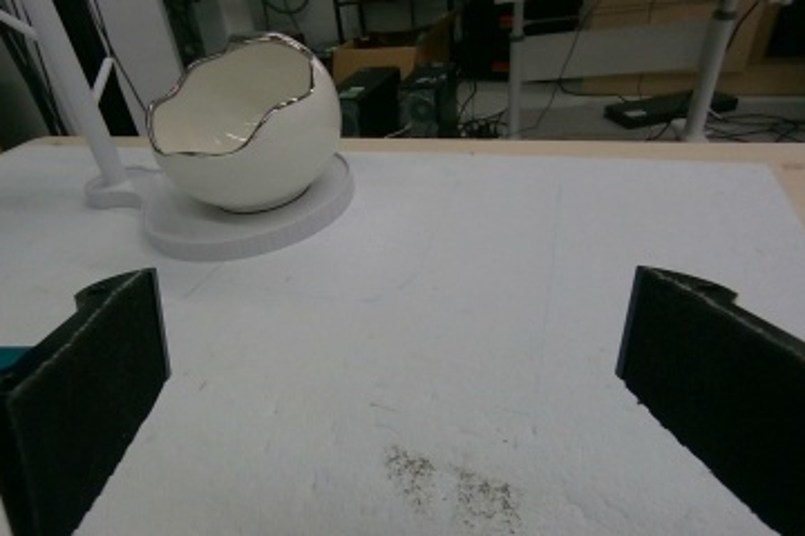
Width across the white egg-shaped bowl at (264,130), please. Tell me briefly.
Width-wise, the white egg-shaped bowl at (264,130) comes in at 4.9 inches.
Tell me how far into the scene the white egg-shaped bowl at (264,130) sits, measured from the camera. Tell me briefly.
The distance from the camera to the white egg-shaped bowl at (264,130) is 11.4 inches.
